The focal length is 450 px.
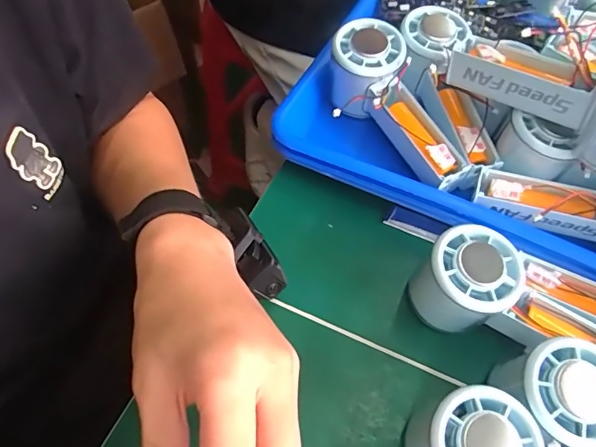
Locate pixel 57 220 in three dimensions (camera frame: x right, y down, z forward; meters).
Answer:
(-0.148, -0.002, 0.281)

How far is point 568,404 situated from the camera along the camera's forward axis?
22.6cm

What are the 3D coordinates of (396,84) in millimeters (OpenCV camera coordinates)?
(79, -110, 362)

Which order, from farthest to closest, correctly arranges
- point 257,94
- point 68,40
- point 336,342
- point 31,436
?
point 257,94
point 31,436
point 336,342
point 68,40

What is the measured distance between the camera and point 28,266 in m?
0.27

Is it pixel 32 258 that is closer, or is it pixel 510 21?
pixel 32 258

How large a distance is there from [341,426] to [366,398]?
24 mm

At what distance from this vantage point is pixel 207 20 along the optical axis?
0.96 meters

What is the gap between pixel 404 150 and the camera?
0.37 m

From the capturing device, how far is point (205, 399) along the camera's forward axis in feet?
0.56

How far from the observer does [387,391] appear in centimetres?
28.8

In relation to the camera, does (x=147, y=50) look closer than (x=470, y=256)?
No

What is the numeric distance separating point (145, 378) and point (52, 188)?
0.13m

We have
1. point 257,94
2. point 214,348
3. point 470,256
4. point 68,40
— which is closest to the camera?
point 214,348

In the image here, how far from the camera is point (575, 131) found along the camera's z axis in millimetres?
296

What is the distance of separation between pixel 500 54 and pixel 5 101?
301 mm

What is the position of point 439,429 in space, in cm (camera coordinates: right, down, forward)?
(7.3, 10.6, 22.2)

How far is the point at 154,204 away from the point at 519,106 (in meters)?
0.25

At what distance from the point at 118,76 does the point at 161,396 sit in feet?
0.77

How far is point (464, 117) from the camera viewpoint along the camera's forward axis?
14.01 inches

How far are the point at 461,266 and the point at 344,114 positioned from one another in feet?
0.61

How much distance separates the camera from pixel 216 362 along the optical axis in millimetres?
175
